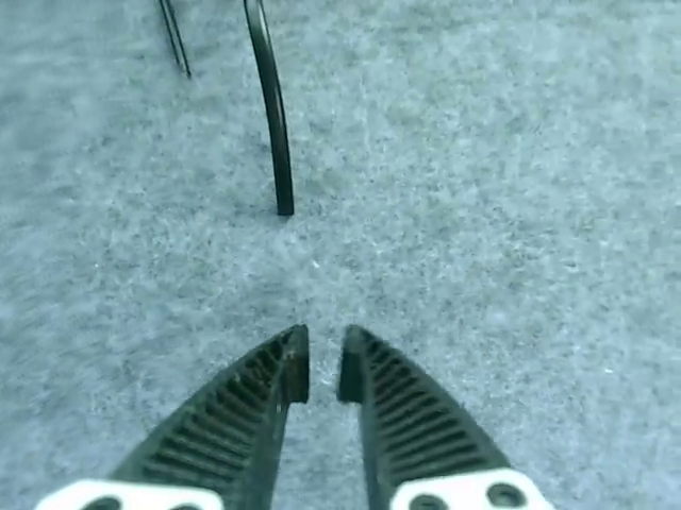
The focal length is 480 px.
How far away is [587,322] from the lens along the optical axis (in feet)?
0.483

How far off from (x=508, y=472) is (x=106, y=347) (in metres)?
0.119

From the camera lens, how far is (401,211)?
0.499 feet

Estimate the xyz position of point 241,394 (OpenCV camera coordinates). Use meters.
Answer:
(-0.023, 0.029, 0.102)

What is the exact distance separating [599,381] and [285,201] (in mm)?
109

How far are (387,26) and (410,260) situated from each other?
81mm

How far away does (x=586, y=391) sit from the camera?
0.144 m

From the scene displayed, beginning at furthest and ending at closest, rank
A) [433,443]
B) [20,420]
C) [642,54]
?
[642,54] > [20,420] > [433,443]

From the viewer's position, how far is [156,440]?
8.7 centimetres

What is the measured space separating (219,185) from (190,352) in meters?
0.052

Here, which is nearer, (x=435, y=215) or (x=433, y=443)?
(x=433, y=443)

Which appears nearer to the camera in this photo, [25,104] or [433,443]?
[433,443]

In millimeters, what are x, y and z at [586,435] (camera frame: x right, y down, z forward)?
(69, 53, 142)

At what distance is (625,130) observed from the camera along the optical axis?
158mm

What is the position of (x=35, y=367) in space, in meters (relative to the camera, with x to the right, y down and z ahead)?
(-0.094, 0.033, 0.143)

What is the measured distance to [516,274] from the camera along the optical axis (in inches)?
5.88

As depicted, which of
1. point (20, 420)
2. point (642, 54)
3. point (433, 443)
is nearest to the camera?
point (433, 443)

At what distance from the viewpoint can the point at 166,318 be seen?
146 mm

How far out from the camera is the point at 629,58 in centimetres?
16.3

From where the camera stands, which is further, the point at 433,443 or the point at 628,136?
the point at 628,136

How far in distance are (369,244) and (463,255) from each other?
0.097ft

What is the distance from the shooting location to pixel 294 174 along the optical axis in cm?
15.3

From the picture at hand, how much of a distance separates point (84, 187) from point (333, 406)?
0.340 ft
